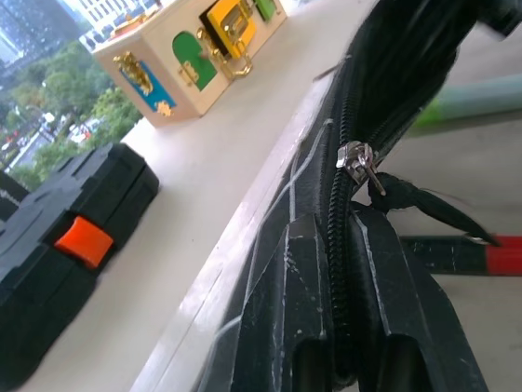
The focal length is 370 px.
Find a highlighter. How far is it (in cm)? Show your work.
Pixel: (493, 95)
Opposite edges: (487, 79), (493, 113)
Size in the image = sqrt((493 - 487)^2 + (113 - 79)^2) = 35 px
Physical size: about 2.2 cm
Distance from the camera = focal length * physical size / size in the image = 370 * 2.2 / 35 = 23.3 cm
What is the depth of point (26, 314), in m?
0.25
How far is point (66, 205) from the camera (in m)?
0.29
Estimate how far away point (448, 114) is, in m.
0.24
